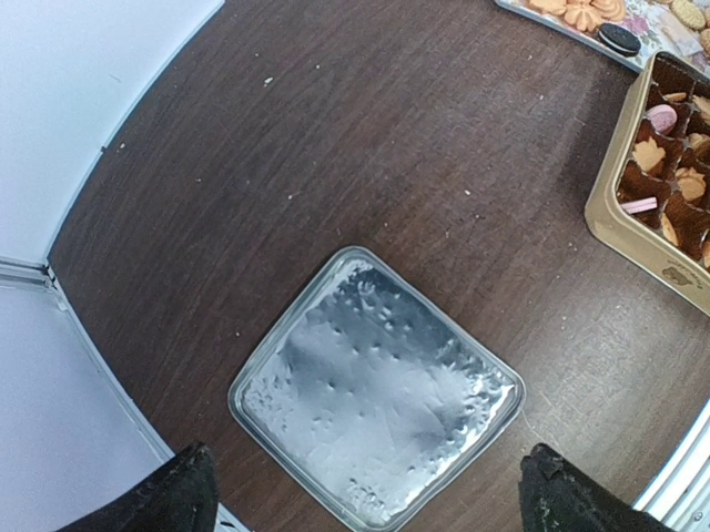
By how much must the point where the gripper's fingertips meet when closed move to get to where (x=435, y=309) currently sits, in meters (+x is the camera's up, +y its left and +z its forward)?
(0.028, -0.052, 0.188)

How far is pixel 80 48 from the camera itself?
29.7cm

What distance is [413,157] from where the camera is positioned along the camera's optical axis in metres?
0.303

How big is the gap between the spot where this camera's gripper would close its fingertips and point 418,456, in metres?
0.202

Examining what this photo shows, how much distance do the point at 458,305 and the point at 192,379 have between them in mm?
252

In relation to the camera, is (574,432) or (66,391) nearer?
(574,432)

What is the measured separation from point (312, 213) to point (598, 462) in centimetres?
32.3

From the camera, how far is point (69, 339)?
0.385m

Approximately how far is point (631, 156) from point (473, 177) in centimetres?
13.0

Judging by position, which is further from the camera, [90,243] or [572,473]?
[90,243]

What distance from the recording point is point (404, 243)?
29.6 centimetres

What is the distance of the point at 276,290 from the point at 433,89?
22.9cm

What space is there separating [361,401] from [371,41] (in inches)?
13.41

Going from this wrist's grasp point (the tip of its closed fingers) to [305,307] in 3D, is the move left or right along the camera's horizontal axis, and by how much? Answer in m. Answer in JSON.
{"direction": "left", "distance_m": 0.050}

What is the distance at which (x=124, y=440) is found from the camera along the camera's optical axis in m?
0.335

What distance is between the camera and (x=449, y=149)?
297 mm

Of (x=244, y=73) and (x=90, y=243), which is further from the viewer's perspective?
(x=90, y=243)

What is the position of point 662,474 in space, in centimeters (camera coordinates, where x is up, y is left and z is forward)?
(-17.1, -25.8, 22.1)

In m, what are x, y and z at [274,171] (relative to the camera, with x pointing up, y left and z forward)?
(0.099, 0.084, 0.330)

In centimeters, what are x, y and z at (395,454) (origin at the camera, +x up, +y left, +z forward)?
(-14.1, -2.4, 27.4)

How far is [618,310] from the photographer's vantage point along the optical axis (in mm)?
252

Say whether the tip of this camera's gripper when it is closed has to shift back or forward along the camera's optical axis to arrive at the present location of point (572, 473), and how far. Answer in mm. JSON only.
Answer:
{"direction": "back", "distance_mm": 22}

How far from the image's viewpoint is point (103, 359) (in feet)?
1.159

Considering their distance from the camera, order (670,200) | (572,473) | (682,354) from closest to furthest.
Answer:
1. (572,473)
2. (670,200)
3. (682,354)

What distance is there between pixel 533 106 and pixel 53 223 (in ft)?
2.019

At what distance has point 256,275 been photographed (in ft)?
1.051

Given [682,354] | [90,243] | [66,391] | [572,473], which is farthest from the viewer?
[90,243]
